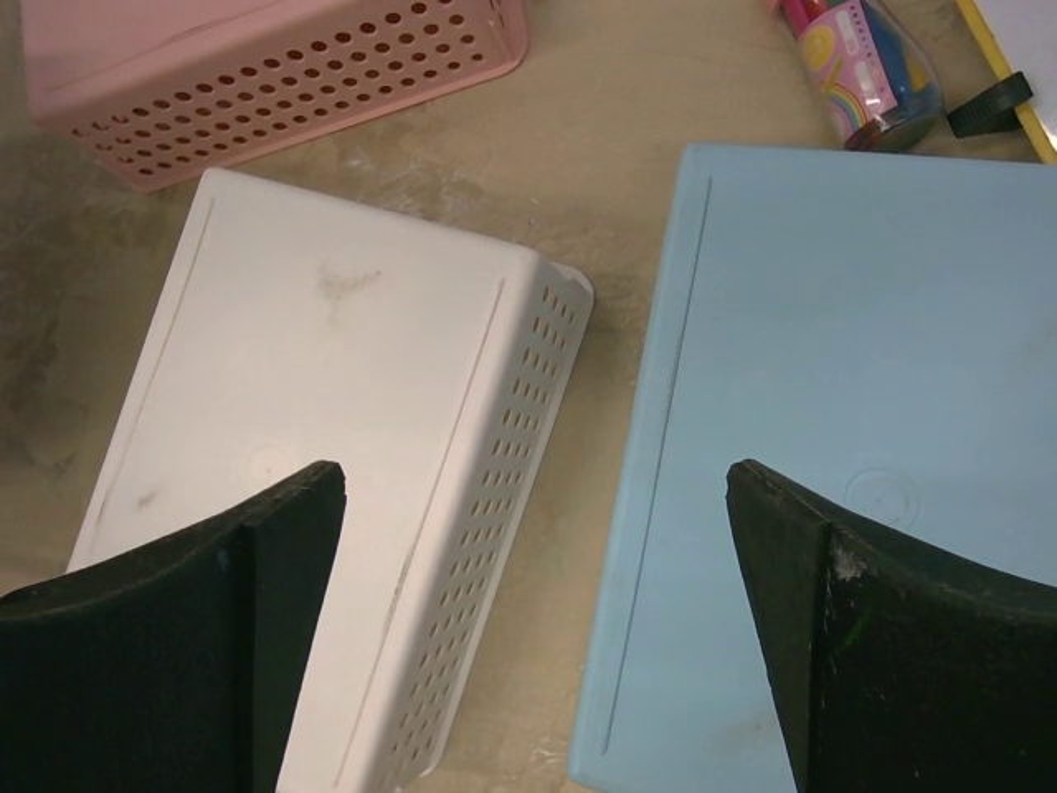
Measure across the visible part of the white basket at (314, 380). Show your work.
Actual span ≈ 21.1 cm
Edges: (118, 424), (507, 555)
Span in the image = √((507 - 118)² + (555 - 424)²) = 410 px
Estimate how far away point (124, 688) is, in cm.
7.2
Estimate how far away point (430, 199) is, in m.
0.39
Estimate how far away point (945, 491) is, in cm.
23.0
